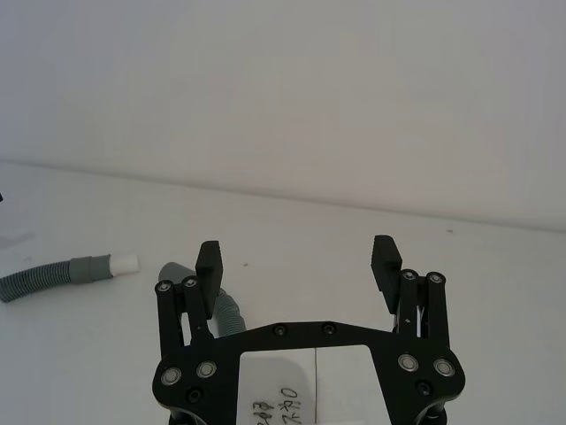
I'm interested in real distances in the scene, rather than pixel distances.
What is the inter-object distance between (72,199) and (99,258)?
0.17 meters

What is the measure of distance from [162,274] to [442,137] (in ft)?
1.14

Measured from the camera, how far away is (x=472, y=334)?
1.038 ft

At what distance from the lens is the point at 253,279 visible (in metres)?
0.36

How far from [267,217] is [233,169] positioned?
3.54 inches

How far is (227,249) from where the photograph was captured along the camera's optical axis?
39.8 centimetres

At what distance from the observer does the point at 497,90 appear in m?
0.38

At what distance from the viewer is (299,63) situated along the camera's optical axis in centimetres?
38.9

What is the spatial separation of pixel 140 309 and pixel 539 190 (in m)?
0.48

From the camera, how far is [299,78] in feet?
1.31

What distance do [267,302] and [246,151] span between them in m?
0.22

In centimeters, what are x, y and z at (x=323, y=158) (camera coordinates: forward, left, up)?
(44.8, -4.9, 7.0)

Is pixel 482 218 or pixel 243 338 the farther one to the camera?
pixel 482 218

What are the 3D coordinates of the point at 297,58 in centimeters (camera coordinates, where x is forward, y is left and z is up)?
(38.7, -1.4, 17.2)

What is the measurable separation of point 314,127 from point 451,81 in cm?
15.8

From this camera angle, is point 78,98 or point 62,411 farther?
point 78,98

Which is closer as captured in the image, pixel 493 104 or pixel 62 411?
pixel 62 411

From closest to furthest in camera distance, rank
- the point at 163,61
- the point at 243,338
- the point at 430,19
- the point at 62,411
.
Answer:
the point at 243,338, the point at 62,411, the point at 430,19, the point at 163,61

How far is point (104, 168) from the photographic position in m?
0.53

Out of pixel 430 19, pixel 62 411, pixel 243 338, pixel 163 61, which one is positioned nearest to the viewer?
pixel 243 338

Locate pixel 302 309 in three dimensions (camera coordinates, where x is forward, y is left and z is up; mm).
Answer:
(329, -16, -92)

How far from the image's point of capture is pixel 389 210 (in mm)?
479

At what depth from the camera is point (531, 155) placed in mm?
408
